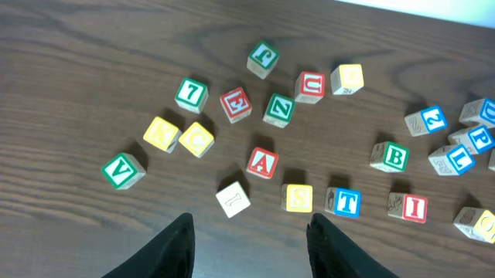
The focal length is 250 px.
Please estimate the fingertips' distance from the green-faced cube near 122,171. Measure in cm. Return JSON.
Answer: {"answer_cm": 22.8}
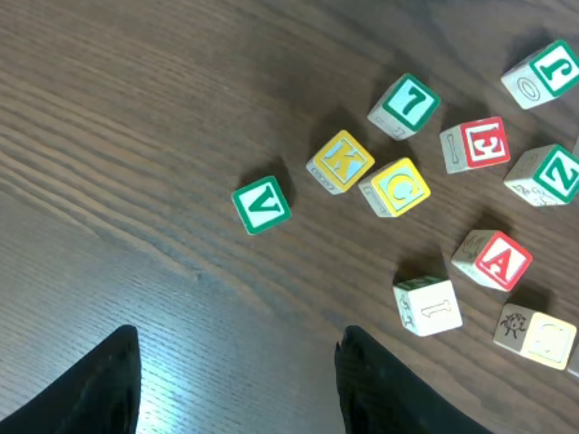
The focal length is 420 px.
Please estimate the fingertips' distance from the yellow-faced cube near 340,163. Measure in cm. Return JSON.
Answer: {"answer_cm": 19.7}
